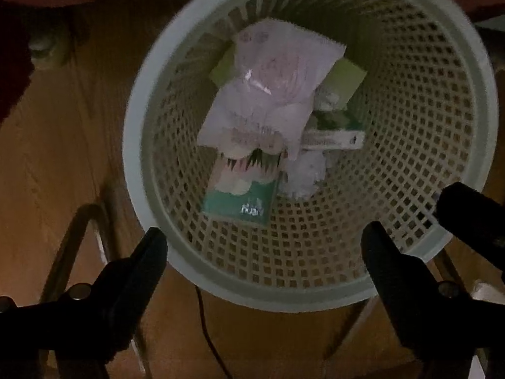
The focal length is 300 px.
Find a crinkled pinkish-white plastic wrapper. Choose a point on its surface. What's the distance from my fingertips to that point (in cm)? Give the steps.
Where the fingertips would meet: pixel (262, 234), depth ≈ 13.1 cm
Crinkled pinkish-white plastic wrapper: pixel (262, 109), depth ≈ 23.7 cm
Forward = object depth - fingertip depth = 23.7 - 13.1 = 10.6 cm
Right of the fingertips ≈ 0.0 cm
Down from the fingertips ≈ -7.1 cm
Straight-line distance = √(forward² + right² + down²) = √(10.6² + 0.0² + (-7.1)²) = 12.8 cm
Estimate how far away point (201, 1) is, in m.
0.12
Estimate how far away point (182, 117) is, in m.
0.22
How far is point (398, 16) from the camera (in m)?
0.18
